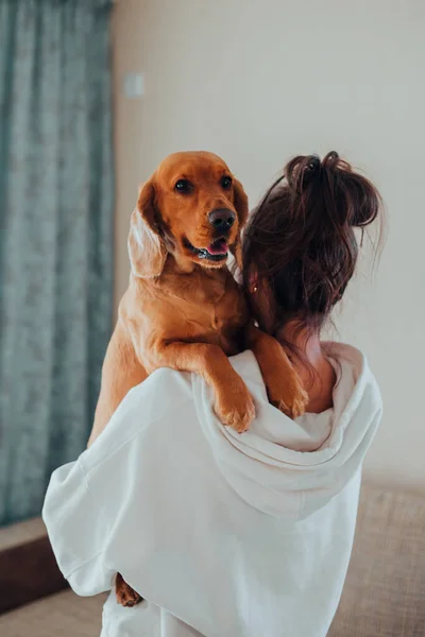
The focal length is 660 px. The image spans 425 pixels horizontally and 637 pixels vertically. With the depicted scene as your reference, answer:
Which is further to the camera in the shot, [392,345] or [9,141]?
[9,141]

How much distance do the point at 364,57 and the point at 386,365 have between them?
3.15ft

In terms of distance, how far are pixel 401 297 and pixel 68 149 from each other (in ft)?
4.83

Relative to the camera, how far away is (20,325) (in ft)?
8.30

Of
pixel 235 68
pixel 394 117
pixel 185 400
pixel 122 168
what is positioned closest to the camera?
pixel 185 400

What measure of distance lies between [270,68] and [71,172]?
36.1 inches

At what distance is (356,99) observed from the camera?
81.7 inches

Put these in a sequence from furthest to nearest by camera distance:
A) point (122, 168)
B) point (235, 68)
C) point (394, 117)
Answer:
1. point (122, 168)
2. point (235, 68)
3. point (394, 117)

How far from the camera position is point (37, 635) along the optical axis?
6.67 ft

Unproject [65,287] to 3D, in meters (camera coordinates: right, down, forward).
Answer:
(-0.60, -0.13, 2.71)

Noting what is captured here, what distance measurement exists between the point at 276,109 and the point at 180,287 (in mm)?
1337

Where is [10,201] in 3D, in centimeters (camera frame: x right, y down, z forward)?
(-76, -44, 248)

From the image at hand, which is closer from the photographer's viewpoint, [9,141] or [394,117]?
[394,117]

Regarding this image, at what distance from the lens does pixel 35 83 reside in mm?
2545

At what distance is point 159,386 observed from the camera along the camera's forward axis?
0.96 meters

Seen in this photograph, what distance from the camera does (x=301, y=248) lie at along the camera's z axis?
107 cm

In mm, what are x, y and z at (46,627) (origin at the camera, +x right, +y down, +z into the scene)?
(-525, 977, 2088)

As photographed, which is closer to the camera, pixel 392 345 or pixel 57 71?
pixel 392 345

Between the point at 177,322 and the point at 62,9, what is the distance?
1.99 meters

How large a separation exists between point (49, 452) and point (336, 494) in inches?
74.1

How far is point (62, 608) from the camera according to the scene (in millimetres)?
2234

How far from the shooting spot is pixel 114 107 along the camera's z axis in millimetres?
2887

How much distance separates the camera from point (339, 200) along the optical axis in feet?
3.49
